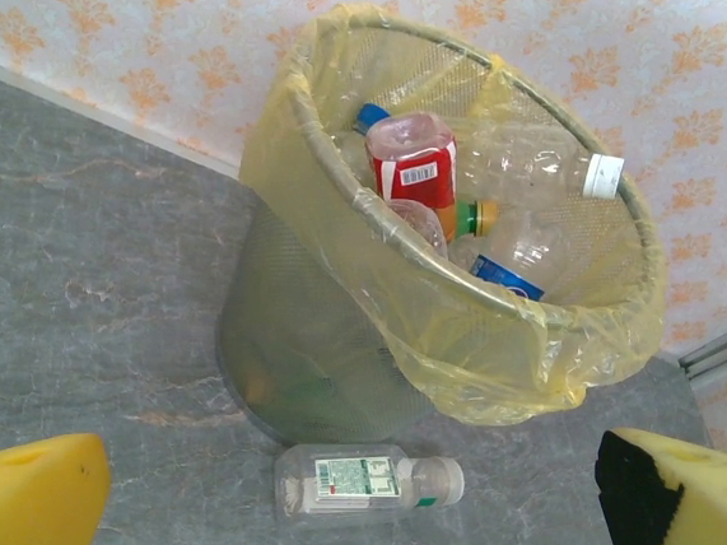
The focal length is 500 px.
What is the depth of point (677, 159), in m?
0.57
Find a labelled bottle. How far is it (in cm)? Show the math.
Location: (327, 484)
Edge pixels: (369, 445), (369, 522)
Size in pixels = 522 − 445 = 77 px
True size ≈ 5.8 cm
Distance from the camera = focal length × true size ÷ size in pixels = 500 × 5.8 ÷ 77 = 37.7 cm
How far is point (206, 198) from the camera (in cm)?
57.1
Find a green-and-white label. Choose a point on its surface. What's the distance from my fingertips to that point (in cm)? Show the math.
Where the fingertips would meet: pixel (349, 457), depth ≈ 9.4 cm
Green-and-white label: pixel (367, 478), depth ≈ 38.7 cm
Forward = object depth − fingertip depth = 38.7 − 9.4 = 29.3 cm
Right of the fingertips ≈ 1.8 cm
Down from the fingertips ≈ 12.5 cm
Total distance = √(forward² + right² + down²) = √(29.3² + 1.8² + 12.5²) = 31.9 cm
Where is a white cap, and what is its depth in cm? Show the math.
Location: (605, 168)
Edge pixels: (598, 197), (608, 156)
Size in pixels = √((608 − 598)² + (197 − 156)²) = 42 px
True size ≈ 3.0 cm
Distance from the camera = focal length × true size ÷ size in pixels = 500 × 3.0 ÷ 42 = 35.7 cm
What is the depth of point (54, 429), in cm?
37.1
